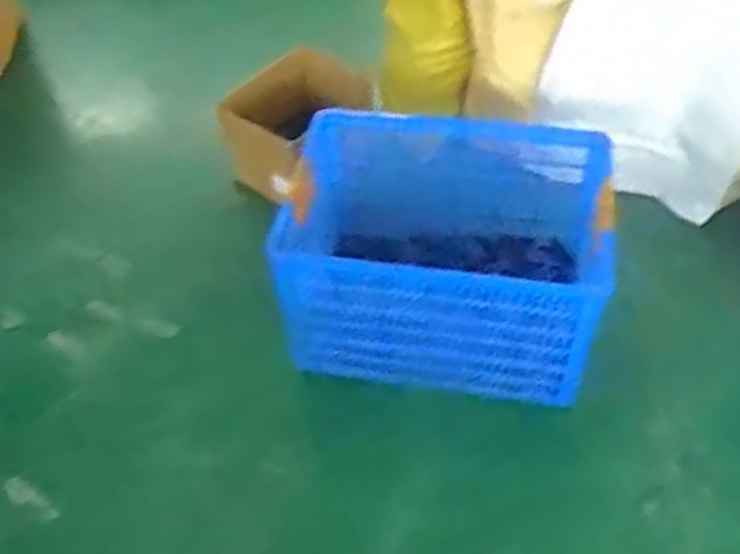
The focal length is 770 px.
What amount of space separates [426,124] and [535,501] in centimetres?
88.4

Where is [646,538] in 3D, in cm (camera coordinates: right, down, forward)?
(53.9, 51.0, 150.9)

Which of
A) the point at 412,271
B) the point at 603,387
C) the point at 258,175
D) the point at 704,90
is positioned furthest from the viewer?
the point at 258,175

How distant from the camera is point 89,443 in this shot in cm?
169.6

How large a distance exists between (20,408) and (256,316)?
2.060 ft

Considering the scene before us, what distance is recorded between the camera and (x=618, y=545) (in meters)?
1.507

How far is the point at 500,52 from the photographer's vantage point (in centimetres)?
192.5

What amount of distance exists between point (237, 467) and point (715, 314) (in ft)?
3.988

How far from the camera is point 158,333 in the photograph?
6.422ft

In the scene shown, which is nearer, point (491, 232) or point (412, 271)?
point (412, 271)

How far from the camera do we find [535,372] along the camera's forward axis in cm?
163.3

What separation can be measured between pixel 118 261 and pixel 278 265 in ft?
2.178

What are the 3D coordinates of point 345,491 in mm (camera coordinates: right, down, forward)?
(-52, 449, 1616)

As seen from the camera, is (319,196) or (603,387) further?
(319,196)

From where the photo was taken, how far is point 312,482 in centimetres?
162.5

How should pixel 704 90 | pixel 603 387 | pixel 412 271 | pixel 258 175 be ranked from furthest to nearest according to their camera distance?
pixel 258 175 > pixel 704 90 > pixel 603 387 > pixel 412 271

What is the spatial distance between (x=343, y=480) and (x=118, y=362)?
706 millimetres

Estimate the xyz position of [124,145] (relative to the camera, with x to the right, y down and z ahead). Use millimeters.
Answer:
(-729, -391, 2300)

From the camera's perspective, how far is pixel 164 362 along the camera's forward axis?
1915 millimetres

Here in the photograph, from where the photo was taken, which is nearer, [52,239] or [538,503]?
[538,503]

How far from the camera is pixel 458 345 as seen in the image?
1.616m

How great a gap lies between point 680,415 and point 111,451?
1246mm

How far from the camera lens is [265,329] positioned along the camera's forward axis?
1.908m
